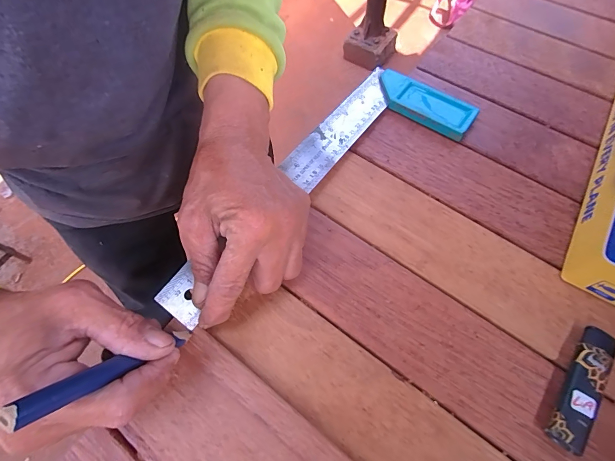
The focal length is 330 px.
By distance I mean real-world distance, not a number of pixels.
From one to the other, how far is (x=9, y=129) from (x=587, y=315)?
0.411m

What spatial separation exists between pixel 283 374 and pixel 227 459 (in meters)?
0.055

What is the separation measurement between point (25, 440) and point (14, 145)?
195mm

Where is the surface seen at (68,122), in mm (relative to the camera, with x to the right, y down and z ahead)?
(-171, -78, 235)

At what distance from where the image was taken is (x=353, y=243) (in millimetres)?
263

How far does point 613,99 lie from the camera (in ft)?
1.070

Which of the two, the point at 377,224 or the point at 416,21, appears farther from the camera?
the point at 416,21

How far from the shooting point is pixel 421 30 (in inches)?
67.72

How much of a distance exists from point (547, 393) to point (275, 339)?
0.179 meters

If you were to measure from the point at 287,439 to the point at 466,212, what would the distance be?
21.3 centimetres

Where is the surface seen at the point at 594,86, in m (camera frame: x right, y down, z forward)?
(0.289, -0.146, 0.335)

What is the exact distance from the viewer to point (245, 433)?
196 millimetres

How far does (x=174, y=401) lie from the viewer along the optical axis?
203 millimetres

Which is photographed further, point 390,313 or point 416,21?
point 416,21

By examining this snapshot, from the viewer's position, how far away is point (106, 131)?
0.271m

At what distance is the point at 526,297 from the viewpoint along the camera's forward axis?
0.799ft

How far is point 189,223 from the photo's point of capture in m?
0.206

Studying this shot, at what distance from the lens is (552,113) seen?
12.66 inches

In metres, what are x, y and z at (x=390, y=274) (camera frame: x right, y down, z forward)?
(0.062, 0.033, 0.252)

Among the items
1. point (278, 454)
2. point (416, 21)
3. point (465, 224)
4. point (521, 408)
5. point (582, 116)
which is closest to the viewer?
point (278, 454)

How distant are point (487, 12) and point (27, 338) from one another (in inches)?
20.53

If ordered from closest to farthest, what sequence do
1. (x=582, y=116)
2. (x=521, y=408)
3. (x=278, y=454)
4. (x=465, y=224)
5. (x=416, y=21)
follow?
(x=278, y=454), (x=521, y=408), (x=465, y=224), (x=582, y=116), (x=416, y=21)

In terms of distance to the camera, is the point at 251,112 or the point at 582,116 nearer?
the point at 251,112
